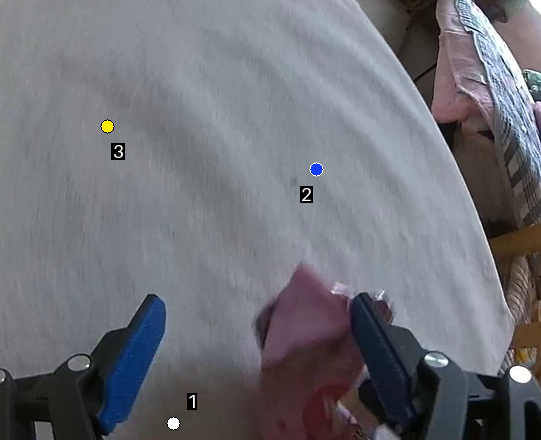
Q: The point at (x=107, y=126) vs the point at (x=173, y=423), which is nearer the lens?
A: The point at (x=173, y=423).
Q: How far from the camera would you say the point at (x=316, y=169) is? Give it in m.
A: 0.213 metres.
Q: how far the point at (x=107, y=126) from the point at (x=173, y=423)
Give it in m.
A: 0.158 metres.
